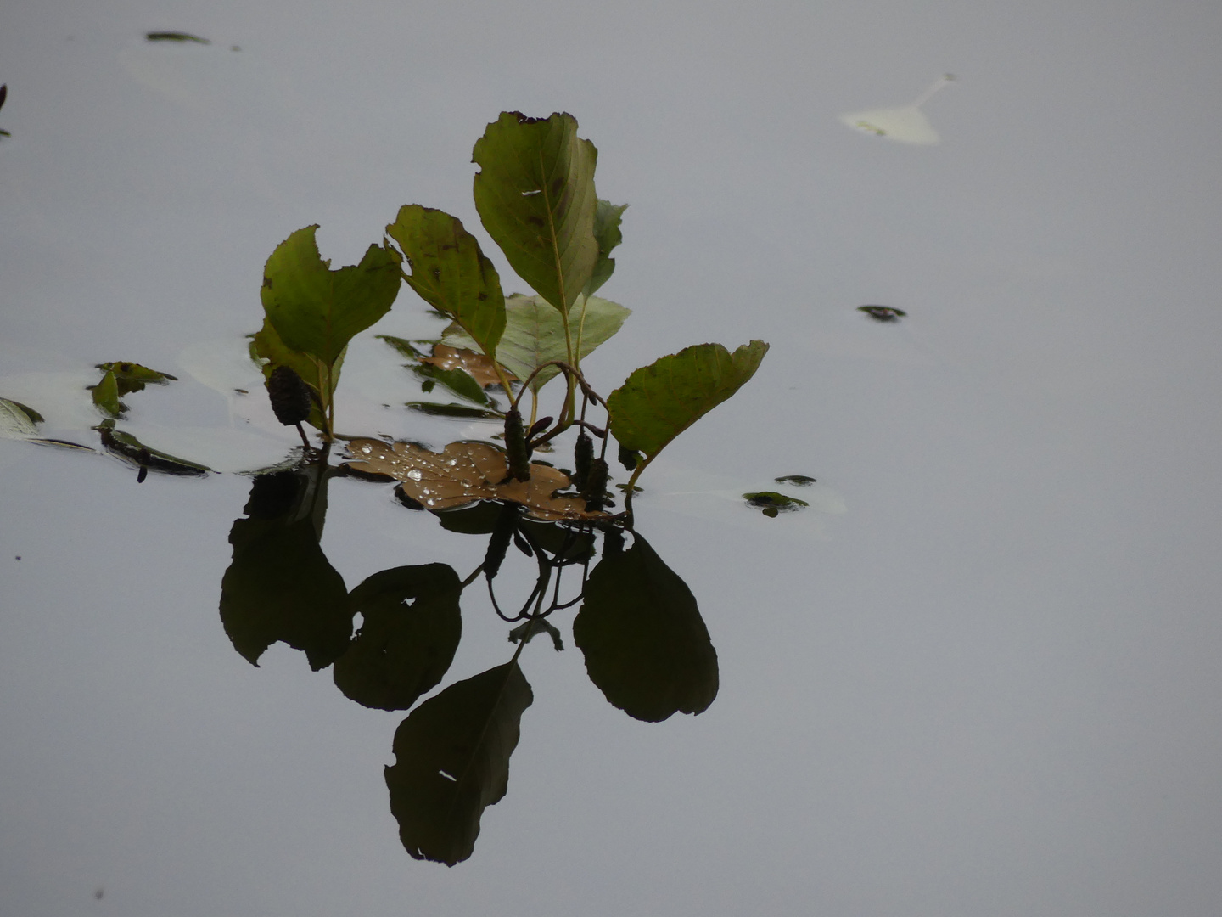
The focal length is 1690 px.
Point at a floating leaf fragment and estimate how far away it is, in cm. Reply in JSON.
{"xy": [467, 478], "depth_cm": 58.8}
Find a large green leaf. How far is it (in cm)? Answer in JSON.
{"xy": [539, 202], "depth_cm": 57.2}
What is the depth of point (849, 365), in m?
0.723
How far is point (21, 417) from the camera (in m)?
0.592
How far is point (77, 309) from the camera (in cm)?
68.2
